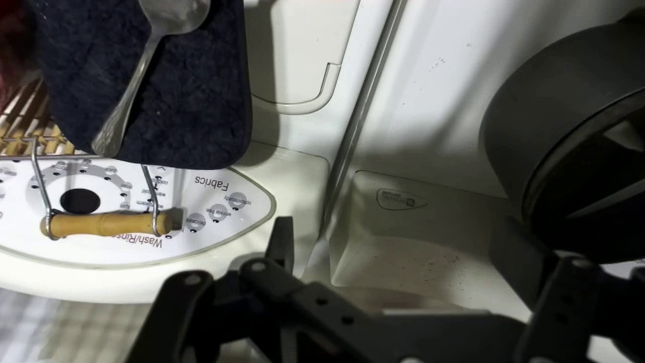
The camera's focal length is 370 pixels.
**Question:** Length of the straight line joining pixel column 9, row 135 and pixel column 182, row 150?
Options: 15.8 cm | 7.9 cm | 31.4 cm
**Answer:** 15.8 cm

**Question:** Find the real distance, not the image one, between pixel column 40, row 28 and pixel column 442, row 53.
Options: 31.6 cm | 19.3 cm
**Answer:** 31.6 cm

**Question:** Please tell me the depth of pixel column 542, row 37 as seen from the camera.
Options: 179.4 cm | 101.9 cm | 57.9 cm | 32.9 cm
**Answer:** 32.9 cm

